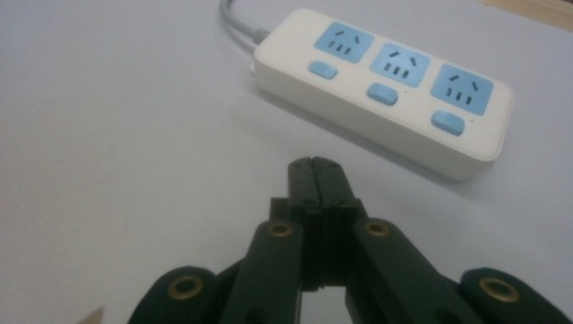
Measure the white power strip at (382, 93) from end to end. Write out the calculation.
Actual span ≈ 16.3 cm
Edge pixels: (260, 46), (502, 140)
Span in the image = sqrt((502 - 260)^2 + (140 - 46)^2) = 260 px
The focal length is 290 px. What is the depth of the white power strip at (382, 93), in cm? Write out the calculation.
Depth = focal length * actual span / span in the image = 290 * 16.3 / 260 = 18.2 cm
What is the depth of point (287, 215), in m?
0.084
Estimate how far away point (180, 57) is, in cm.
23.9
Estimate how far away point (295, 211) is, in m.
0.081
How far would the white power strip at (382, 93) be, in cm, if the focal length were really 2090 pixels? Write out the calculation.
Depth = focal length * actual span / span in the image = 2090 * 16.3 / 260 = 131.0 cm
